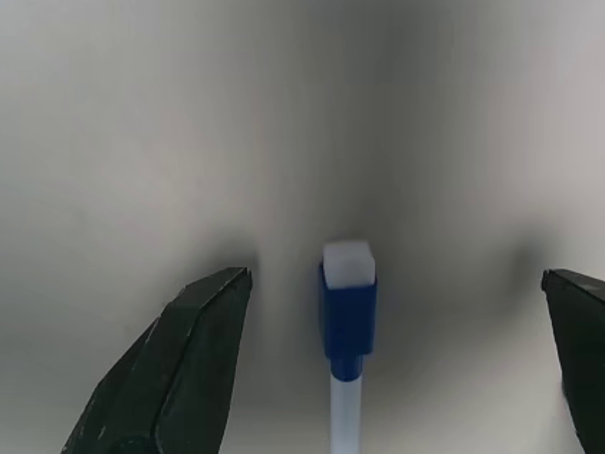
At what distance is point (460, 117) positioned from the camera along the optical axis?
0.115 m

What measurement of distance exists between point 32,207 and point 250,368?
0.217ft

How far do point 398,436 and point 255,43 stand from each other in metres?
0.129

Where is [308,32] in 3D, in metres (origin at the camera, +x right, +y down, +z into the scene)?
(0.001, -0.035, 0.102)

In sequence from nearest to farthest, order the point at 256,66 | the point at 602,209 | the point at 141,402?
the point at 141,402 → the point at 256,66 → the point at 602,209

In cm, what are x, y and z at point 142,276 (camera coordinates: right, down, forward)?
(-3.5, 1.1, 12.7)

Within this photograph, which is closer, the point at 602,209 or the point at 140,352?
the point at 140,352

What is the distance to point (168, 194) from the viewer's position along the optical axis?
0.117m

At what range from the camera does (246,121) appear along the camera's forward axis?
11.0 centimetres

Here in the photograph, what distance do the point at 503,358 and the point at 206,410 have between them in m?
0.099

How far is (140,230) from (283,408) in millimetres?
70

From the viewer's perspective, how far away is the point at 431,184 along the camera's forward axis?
0.123 meters

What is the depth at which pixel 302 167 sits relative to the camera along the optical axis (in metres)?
0.117

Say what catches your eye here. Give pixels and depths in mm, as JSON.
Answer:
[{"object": "small blue-and-white pen", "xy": [349, 315], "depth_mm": 129}]

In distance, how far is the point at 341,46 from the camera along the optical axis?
104 mm

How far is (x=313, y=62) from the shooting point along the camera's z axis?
0.343 ft

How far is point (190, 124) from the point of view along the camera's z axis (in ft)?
0.357

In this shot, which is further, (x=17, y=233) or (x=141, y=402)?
(x=17, y=233)
